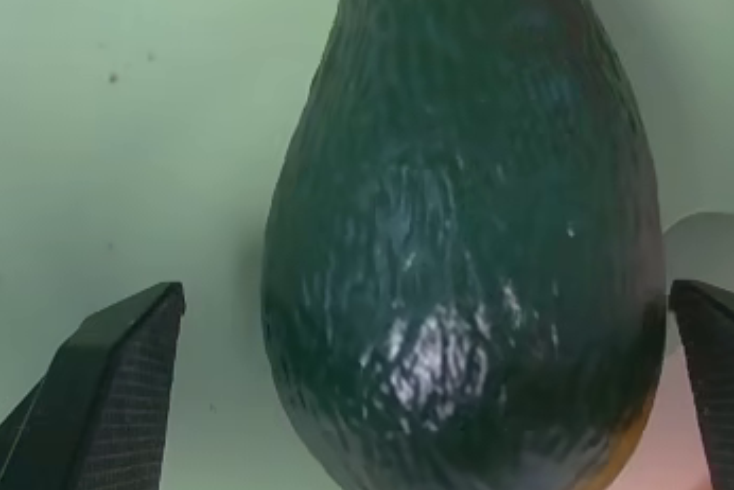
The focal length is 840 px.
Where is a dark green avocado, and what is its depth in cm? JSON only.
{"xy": [461, 283], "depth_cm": 10.0}
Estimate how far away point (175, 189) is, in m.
0.153
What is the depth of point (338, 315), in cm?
10.7
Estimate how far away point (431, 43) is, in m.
0.105
